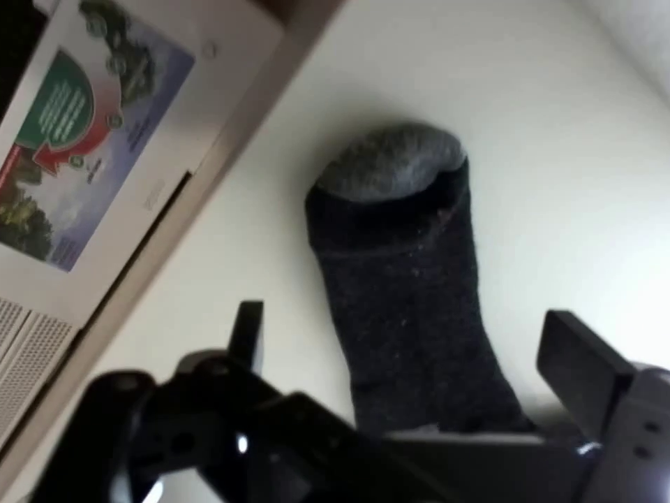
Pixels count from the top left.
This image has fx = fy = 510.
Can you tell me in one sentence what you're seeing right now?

A dark sock lies on a white surface in front of my black gripper, with a pale appliance bearing a colourful sticker off to the left.

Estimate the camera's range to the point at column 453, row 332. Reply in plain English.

Maybe 255 mm.

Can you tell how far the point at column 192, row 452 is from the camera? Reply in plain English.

Somewhere near 113 mm.

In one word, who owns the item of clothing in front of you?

Unknown

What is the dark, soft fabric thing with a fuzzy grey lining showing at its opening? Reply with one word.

Sock

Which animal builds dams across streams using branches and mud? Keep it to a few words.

The beaver

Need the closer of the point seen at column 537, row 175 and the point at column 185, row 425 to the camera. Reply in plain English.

It looks like the point at column 185, row 425 is nearer.

